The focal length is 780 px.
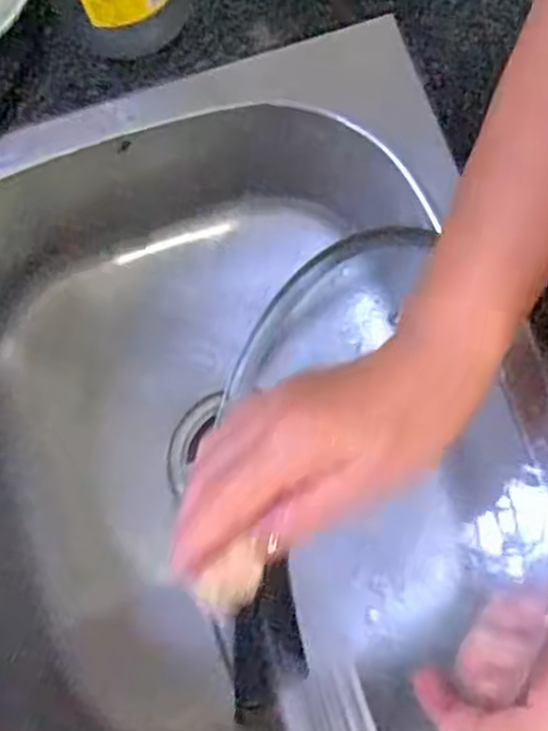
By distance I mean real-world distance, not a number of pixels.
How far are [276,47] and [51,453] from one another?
349 millimetres

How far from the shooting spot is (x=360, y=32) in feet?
1.603

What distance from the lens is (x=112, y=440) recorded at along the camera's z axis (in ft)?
2.099

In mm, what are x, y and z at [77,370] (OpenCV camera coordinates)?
(-154, 2, 629)

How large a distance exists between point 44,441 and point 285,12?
1.198 ft

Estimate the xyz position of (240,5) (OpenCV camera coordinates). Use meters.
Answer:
(-0.023, -0.238, 0.495)

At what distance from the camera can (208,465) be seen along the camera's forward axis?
352mm

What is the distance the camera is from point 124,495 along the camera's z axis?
2.095ft

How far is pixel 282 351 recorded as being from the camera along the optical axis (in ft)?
2.103

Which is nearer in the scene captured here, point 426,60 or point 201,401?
point 426,60

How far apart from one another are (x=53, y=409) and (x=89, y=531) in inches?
3.81

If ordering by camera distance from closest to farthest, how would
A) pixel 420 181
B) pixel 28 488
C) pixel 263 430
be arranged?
pixel 263 430 < pixel 420 181 < pixel 28 488

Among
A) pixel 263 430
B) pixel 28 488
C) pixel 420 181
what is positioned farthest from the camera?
pixel 28 488

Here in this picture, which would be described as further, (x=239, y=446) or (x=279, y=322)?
(x=279, y=322)

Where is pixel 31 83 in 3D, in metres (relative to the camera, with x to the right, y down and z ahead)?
(-0.154, -0.180, 0.490)

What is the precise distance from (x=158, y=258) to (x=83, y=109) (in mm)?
154

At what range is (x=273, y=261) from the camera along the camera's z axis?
626mm

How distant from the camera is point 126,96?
1.620ft

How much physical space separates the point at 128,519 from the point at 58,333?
156 mm

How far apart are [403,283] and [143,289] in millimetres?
208

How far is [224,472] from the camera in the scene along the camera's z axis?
1.100 feet

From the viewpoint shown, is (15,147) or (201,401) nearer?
(15,147)

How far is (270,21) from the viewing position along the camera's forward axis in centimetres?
49.5
